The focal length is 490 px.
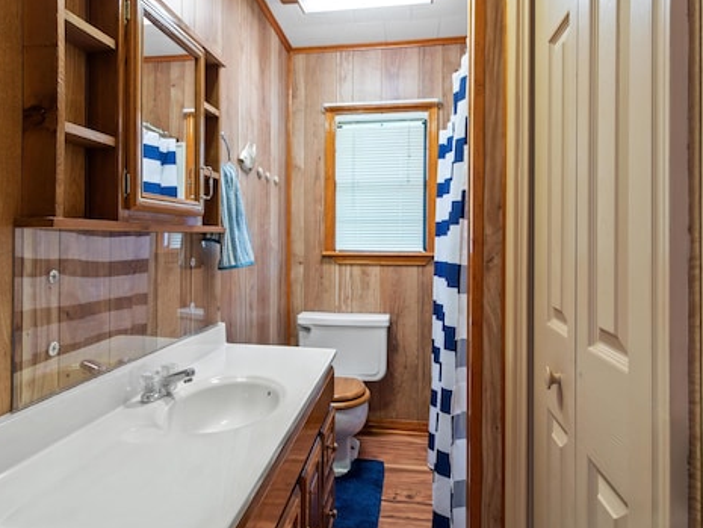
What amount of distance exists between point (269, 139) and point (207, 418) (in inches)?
66.8

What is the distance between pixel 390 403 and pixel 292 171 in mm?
1560

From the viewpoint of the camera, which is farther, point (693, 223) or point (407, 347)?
point (407, 347)

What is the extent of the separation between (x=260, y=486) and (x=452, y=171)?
4.66ft

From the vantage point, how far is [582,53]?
34.4 inches

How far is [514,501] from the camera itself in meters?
1.27

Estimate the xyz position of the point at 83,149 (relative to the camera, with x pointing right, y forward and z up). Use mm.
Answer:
(-614, 1075, 264)

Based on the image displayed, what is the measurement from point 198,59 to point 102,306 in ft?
2.65

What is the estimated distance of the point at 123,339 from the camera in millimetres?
1236

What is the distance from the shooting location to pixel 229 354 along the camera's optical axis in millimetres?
1714

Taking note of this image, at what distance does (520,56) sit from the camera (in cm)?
126

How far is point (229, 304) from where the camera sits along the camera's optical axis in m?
2.01

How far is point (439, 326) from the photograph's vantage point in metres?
2.27

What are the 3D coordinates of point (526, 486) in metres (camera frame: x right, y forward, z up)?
(0.42, 1.22, -0.54)

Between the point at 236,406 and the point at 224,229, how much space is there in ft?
1.89

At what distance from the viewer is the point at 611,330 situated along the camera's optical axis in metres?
0.75

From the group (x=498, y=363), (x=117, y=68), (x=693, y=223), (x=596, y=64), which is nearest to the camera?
(x=693, y=223)

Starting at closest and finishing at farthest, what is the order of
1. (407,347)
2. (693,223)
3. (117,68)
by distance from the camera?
(693,223), (117,68), (407,347)

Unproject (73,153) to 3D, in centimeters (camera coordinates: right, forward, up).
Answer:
(-62, 104, 25)

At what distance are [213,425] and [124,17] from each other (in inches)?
42.2

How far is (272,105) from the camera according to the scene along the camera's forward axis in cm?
268

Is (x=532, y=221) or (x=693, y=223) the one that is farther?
(x=532, y=221)

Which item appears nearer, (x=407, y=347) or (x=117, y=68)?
(x=117, y=68)
